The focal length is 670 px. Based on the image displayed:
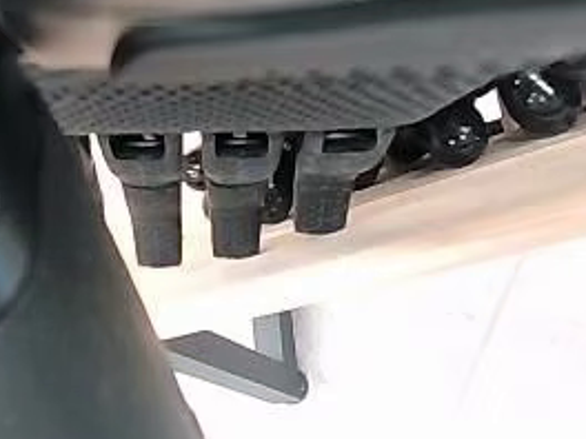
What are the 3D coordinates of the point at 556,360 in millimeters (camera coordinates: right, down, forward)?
(173, 97, 484)

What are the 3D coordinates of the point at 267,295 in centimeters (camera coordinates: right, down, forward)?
(-0.7, 2.0, 18.0)

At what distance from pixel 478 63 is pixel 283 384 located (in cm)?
49.4

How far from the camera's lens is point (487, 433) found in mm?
480

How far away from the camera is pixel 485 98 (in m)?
0.17

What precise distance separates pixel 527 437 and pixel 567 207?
1.216ft

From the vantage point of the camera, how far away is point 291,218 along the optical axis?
0.17m

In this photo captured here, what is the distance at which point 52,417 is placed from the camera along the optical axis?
0.05 meters

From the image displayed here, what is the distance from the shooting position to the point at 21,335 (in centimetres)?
4.7

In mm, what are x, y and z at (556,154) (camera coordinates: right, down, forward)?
(56, -13, 165)

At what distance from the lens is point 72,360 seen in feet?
0.16

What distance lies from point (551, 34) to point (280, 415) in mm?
518

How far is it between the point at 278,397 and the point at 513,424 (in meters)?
0.17

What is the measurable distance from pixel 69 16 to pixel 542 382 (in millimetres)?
482

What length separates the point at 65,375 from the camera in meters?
0.05

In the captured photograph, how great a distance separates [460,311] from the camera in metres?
0.52

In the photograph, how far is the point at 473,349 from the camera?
0.51 metres
